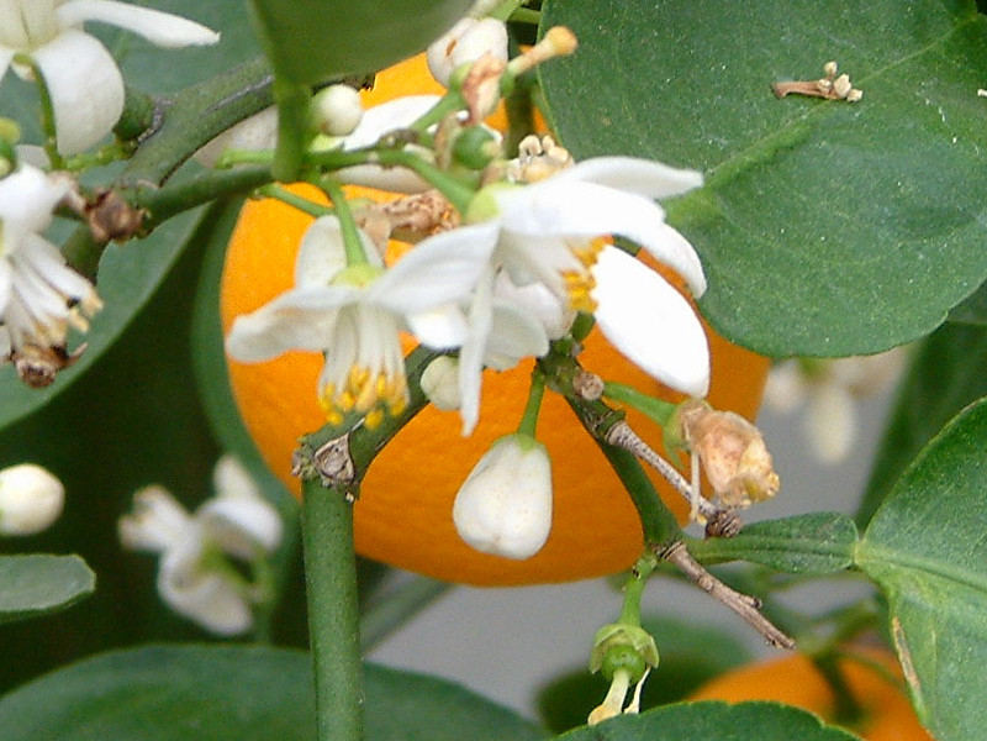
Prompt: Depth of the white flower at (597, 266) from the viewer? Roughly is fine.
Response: I'd say 25 centimeters.

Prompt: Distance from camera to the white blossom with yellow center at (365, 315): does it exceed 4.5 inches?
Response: Yes.

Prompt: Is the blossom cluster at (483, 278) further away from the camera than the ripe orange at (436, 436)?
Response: No.

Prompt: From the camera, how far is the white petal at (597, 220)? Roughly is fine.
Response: About 23 centimeters.

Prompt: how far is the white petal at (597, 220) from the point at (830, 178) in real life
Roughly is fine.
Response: About 7 centimeters.

